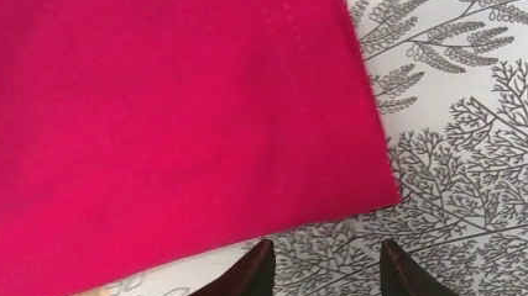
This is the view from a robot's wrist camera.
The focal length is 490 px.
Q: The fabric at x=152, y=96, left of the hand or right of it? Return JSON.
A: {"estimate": "left"}
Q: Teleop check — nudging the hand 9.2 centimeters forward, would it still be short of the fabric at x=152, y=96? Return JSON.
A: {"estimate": false}
